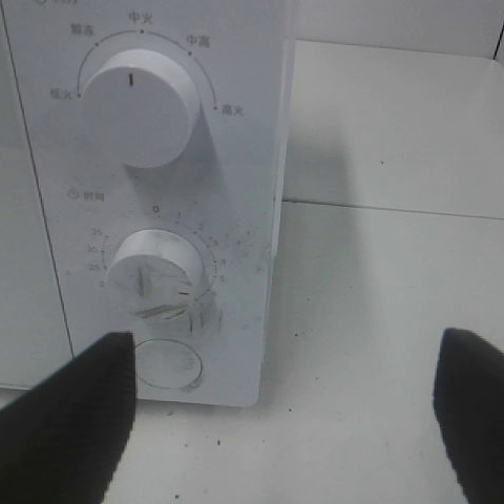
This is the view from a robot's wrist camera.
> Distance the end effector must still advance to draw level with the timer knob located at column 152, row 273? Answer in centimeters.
9.0 centimeters
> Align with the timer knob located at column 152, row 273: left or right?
left
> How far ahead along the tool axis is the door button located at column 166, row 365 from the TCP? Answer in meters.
0.121 meters
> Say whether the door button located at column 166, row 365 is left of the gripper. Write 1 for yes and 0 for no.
1
